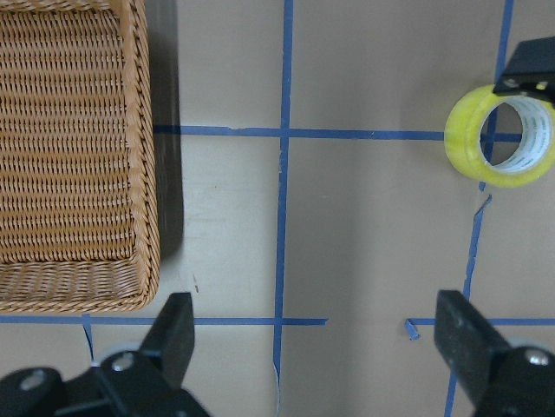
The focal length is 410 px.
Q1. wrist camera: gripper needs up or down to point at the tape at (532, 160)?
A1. That's a move up.

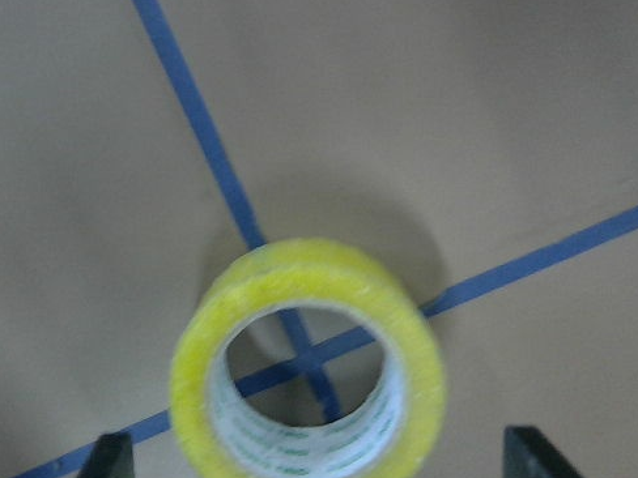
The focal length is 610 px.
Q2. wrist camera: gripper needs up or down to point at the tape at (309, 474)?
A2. That's a move down.

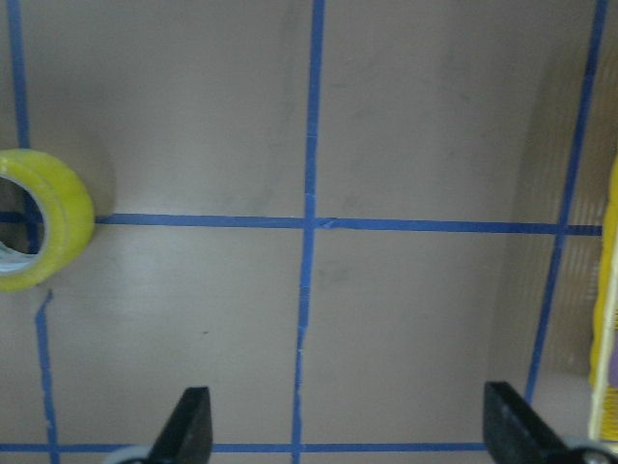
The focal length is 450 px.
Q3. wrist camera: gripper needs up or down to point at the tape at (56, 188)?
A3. That's a move up.

